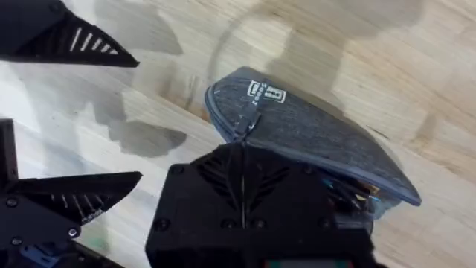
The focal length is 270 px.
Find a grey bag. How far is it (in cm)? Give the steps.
Location: (260, 115)
Edges: (209, 87), (415, 205)
Apparent size = √((415 − 209)² + (205 − 87)²) = 237 px
Real size ≈ 22.5 cm
Depth = focal length × real size ÷ apparent size = 270 × 22.5 ÷ 237 = 25.6 cm
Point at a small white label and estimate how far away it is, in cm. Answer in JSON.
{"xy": [275, 94], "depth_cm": 26.8}
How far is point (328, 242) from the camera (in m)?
0.100
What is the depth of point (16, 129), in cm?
38.2
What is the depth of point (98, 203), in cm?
22.3
